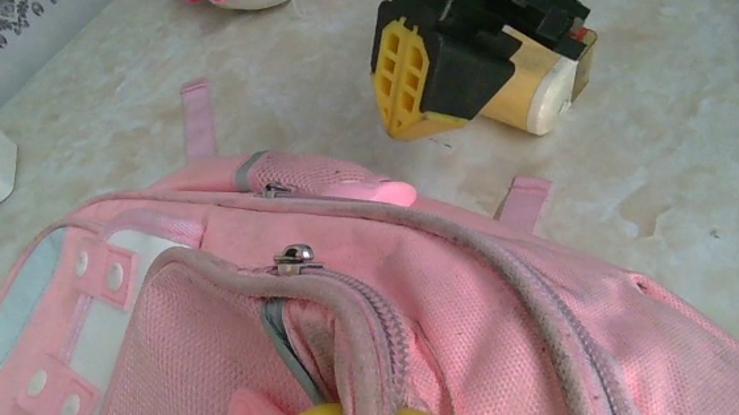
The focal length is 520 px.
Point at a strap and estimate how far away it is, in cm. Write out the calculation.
Position in the image: (526, 198)
Edge pixels: (507, 194), (542, 209)
Apparent span = √((542 - 507)² + (209 - 194)²) = 38 px
Real span ≈ 2.6 cm
Distance from the camera = focal length × real span / apparent span = 520 × 2.6 / 38 = 35.6 cm
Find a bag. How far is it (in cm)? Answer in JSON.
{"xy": [257, 289], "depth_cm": 12.8}
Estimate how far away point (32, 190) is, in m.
0.46
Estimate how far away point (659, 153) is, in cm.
36.3
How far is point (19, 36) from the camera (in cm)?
56.6
